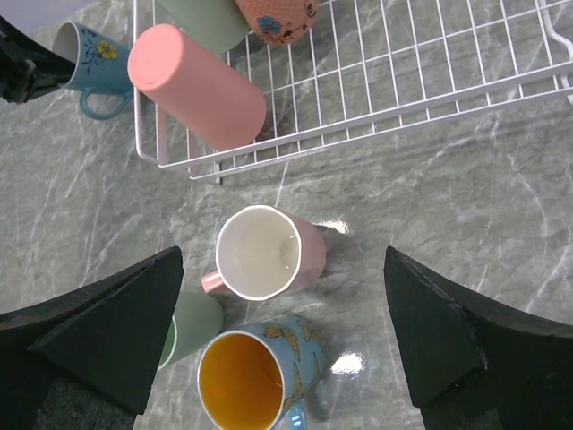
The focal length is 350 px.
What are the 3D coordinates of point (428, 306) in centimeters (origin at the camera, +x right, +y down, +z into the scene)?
(3.8, 2.6, 9.9)

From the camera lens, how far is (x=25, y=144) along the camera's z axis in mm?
623

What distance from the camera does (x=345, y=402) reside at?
369 millimetres

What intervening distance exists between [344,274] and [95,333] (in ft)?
1.050

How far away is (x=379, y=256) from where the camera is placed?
375 mm

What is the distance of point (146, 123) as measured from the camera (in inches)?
20.60

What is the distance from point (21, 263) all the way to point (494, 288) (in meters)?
0.699

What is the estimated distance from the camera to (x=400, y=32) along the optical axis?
0.398 metres

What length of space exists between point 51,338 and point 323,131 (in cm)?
26.6

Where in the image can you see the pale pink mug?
(260, 253)

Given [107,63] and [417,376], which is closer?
[417,376]

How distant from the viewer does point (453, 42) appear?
37.6cm

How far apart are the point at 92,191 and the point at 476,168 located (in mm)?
535

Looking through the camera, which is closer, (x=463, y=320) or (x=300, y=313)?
(x=463, y=320)

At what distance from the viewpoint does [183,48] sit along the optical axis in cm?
28.5

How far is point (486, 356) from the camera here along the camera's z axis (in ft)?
0.226

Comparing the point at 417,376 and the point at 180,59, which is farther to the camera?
the point at 180,59

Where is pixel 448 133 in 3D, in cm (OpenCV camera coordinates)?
(16.3, -8.4, 36.6)
